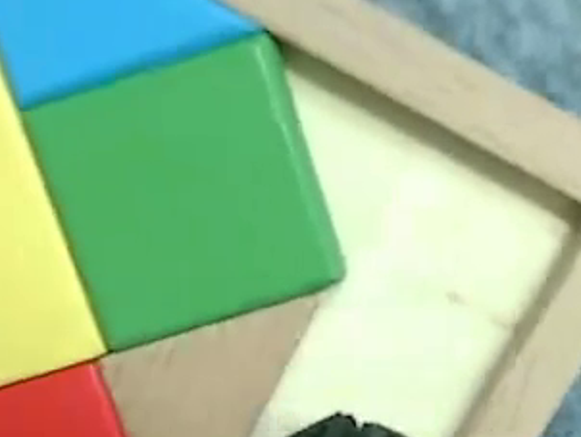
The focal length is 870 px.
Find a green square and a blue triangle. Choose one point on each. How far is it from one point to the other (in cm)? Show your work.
Green square: pixel (176, 166), depth ≈ 12.0 cm
Blue triangle: pixel (77, 8), depth ≈ 11.6 cm
Difference in the image plane ≈ 2.4 cm
Depth difference = 12.0 - 11.6 = 0.4 cm
Distance = √(difference in the image plane² + depth difference²) = √(2.4² + 0.4²) = 2.4 cm
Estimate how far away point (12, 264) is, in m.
0.124
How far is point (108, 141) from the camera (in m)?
0.120
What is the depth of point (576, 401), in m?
0.133
